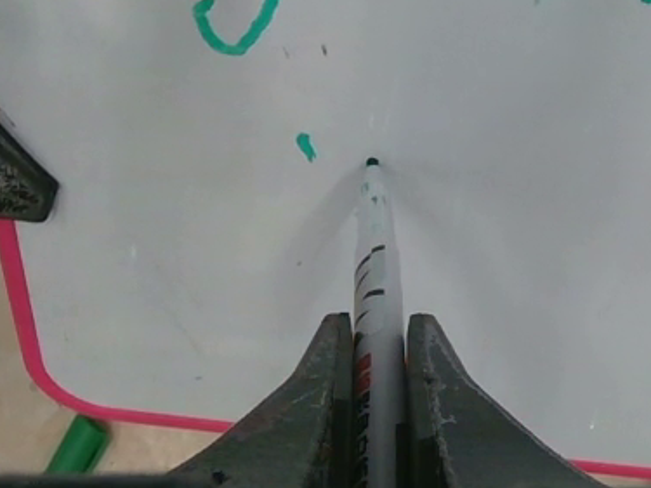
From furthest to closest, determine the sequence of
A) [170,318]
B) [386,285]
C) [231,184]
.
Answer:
[170,318] → [231,184] → [386,285]

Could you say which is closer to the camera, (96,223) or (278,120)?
(278,120)

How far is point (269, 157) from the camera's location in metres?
0.193

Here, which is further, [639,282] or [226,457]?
[639,282]

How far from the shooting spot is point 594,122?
17.7 centimetres

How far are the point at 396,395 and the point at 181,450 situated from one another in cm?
20.0

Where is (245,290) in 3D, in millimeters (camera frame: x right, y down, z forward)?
(-22, 14, 224)

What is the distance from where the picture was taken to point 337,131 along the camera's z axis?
0.610ft

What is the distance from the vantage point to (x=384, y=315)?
0.132 metres

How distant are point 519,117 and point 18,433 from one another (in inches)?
8.50

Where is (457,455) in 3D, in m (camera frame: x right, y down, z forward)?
(0.014, 0.022, 0.077)

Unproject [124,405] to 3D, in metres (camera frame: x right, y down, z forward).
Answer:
(-0.067, 0.054, 0.264)

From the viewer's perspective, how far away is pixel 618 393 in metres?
0.239

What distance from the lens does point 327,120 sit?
18.4 centimetres

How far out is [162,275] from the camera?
0.731ft

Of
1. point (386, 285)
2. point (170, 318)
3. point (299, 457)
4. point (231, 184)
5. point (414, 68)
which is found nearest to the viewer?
point (299, 457)

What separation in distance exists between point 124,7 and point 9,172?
0.179 feet

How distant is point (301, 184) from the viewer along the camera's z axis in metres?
0.197

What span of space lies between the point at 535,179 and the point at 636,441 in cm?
12.1

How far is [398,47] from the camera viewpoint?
6.70 inches

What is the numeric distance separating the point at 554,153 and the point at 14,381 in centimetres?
21.3

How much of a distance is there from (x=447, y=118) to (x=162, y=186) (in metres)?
0.077
